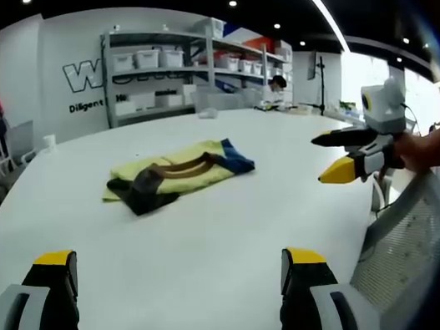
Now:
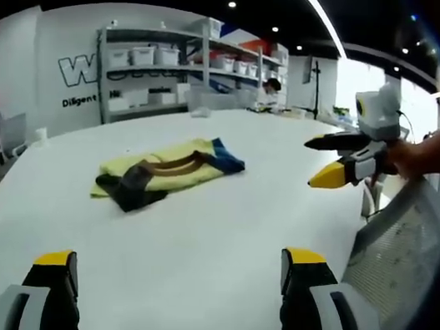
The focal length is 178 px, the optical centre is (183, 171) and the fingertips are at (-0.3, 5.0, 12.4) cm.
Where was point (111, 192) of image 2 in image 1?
[123, 196]
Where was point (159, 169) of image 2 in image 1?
[170, 171]
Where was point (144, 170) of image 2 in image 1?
[155, 174]
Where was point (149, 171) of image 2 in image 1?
[159, 174]
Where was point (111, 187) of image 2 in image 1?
[122, 191]
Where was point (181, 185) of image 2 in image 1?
[192, 187]
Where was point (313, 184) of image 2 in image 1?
[324, 179]
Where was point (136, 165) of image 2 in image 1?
[146, 169]
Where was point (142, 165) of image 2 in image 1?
[152, 168]
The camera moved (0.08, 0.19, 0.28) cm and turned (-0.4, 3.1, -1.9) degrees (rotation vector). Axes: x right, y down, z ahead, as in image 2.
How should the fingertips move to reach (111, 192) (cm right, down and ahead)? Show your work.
Same point in image 1: (123, 196)
Lens distortion: small
Without the rotation = (123, 196) rotated by (0.4, -3.1, 1.9) degrees = (111, 193)
Parallax in y = 193 - 192 = 1 px, too small to triangulate
Depth ≈ 31.9 cm
Right of the camera ≈ -13.7 cm
Down from the camera ≈ 4.0 cm
Offset = (right, down, depth) - fingertips = (-13.7, 4.0, 31.9) - (-0.3, 5.0, 12.4) = (-13.4, -1.0, 19.5) cm
Between the fingers? no
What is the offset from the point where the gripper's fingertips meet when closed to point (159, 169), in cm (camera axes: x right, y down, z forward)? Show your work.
Same point in image 1: (170, 171)
Lens distortion: small
Without the rotation = (170, 171) rotated by (0.4, -3.1, 1.9) degrees = (160, 169)
Parallax in x = 160 - 159 = 1 px, too small to triangulate
Depth ≈ 36.5 cm
Right of the camera ≈ -4.8 cm
Down from the camera ≈ -0.5 cm
Offset = (right, down, depth) - fingertips = (-4.8, -0.5, 36.5) - (-0.3, 5.0, 12.4) = (-4.5, -5.5, 24.1) cm
Between the fingers? no
